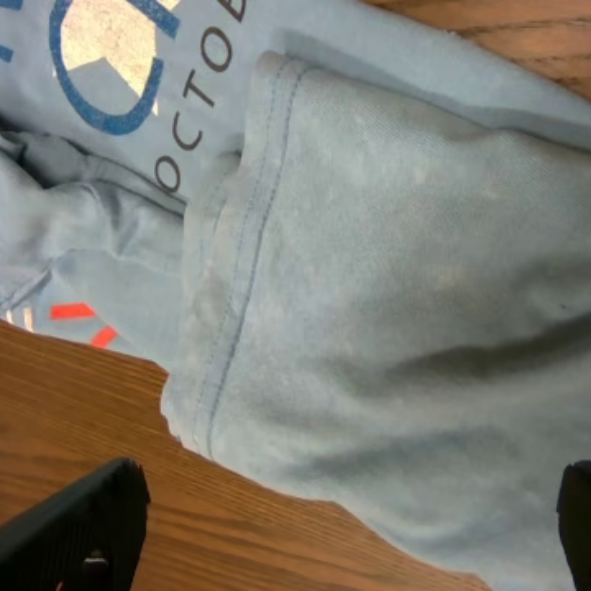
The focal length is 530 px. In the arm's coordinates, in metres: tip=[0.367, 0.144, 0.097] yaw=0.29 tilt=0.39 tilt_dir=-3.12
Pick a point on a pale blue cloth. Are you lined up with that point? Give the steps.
Pale blue cloth: pixel (457, 294)
Spot straight below the gripper: (459, 308)
Gap right in the image ≈ -0.001 m
Gap up in the image ≈ 0.006 m
Image right, in the arm's axes = (cos(yaw), sin(yaw)) = (cos(0.29), sin(0.29)) = (0.958, 0.286)
Image up, in the arm's axes = (-sin(yaw), cos(yaw)) = (-0.286, 0.958)
Move = gap right · image right + gap up · image up = -0.001 · (0.958, 0.286) + 0.006 · (-0.286, 0.958) = (-0.003, 0.005) m
New position = tip + move = (0.367, 0.144) + (-0.003, 0.005) = (0.364, 0.149) m
Distance to move = √((-0.003)² + 0.005²) = 0.006 m
Lined up (within 0.02 m)? 0.006 < 0.02, so yes
